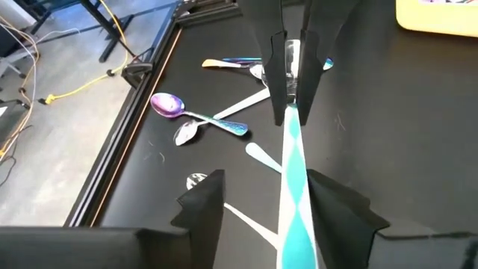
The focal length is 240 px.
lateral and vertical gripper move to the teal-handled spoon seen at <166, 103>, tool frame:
Left: 137 millimetres, down: 31 millimetres.
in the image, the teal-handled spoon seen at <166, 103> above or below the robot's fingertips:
Above.
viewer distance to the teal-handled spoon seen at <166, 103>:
409 millimetres.
